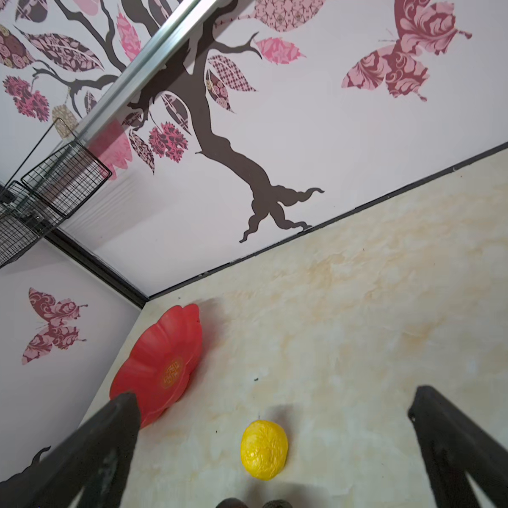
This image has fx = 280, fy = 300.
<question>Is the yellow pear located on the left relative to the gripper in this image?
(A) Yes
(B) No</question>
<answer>A</answer>
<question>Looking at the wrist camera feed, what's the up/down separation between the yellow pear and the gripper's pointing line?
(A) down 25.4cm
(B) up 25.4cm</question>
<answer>A</answer>
